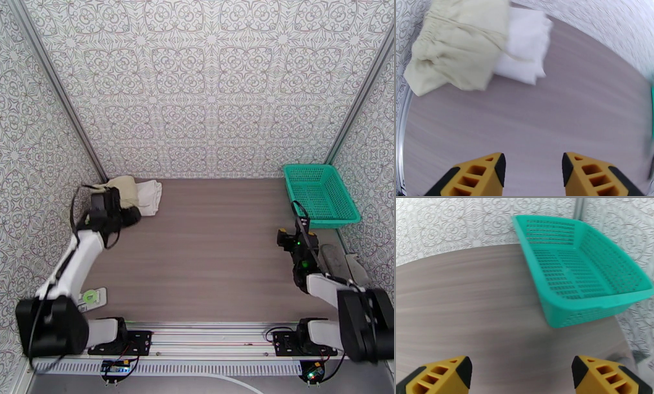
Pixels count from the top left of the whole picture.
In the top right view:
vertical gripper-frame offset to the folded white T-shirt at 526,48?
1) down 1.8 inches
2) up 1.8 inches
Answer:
2
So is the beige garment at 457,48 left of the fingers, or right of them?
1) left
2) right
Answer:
1
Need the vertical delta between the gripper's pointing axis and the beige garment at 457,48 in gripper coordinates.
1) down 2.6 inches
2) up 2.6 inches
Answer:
2
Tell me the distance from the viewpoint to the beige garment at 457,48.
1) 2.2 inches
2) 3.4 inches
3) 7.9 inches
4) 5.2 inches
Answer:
3
